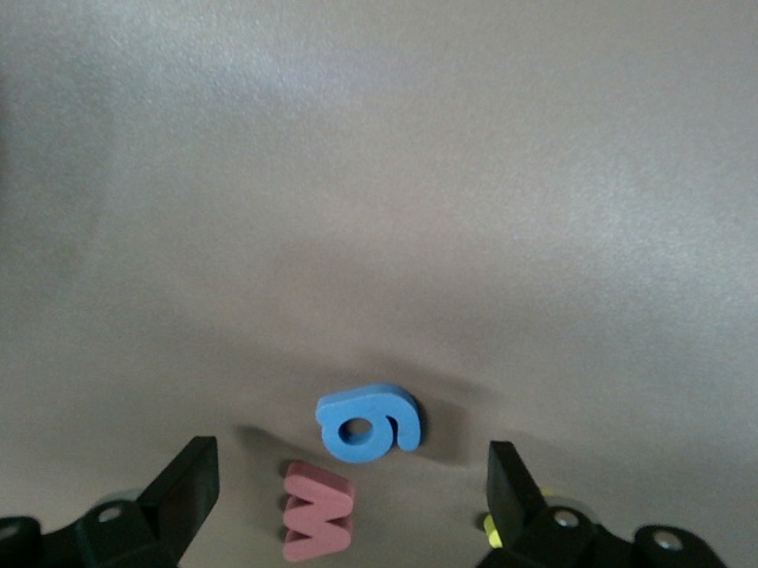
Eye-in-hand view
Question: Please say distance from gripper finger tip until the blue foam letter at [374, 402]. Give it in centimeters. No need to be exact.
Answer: 3 centimeters

